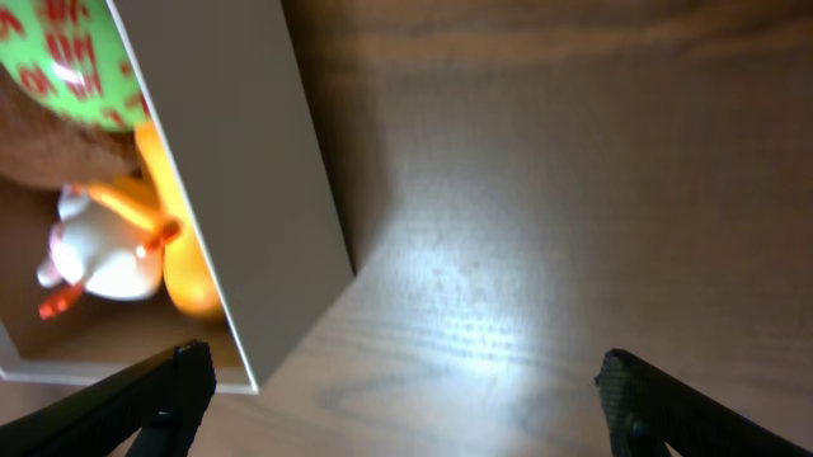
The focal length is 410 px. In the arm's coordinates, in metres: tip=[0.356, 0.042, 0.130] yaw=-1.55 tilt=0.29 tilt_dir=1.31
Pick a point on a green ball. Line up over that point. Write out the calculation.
Green ball: pixel (64, 55)
Going straight down, the gripper lands at: (475, 204)
Gap right in the picture ≈ -0.133 m
Gap up in the picture ≈ 0.073 m
Picture right, in the arm's axes = (cos(yaw), sin(yaw)) = (cos(-1.55), sin(-1.55)) = (0.021, -1.000)
Picture up, in the arm's axes = (-sin(yaw), cos(yaw)) = (1.000, 0.021)
Move = gap right × picture right + gap up × picture up = -0.133 × (0.021, -1.000) + 0.073 × (1.000, 0.021) = (0.070, 0.135) m
New position = tip + move = (0.356, 0.042) + (0.070, 0.135) = (0.426, 0.177) m
Length of the move = √(0.070² + 0.135²) = 0.152 m
Lined up before the move (within 0.02 m)? 0.152 ≥ 0.02, so no
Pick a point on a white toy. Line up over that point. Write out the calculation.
White toy: pixel (97, 260)
Going straight down, the gripper lands at: (475, 204)
Gap right in the picture ≈ -0.176 m
Gap up in the picture ≈ -0.021 m
Picture right, in the arm's axes = (cos(yaw), sin(yaw)) = (cos(-1.55), sin(-1.55)) = (0.021, -1.000)
Picture up, in the arm's axes = (-sin(yaw), cos(yaw)) = (1.000, 0.021)
Move = gap right × picture right + gap up × picture up = -0.176 × (0.021, -1.000) + (-0.021) × (1.000, 0.021) = (-0.025, 0.176) m
New position = tip + move = (0.356, 0.042) + (-0.025, 0.176) = (0.331, 0.218) m
Length of the move = √((-0.025)² + 0.176²) = 0.178 m
Lined up before the move (within 0.02 m)? 0.178 ≥ 0.02, so no
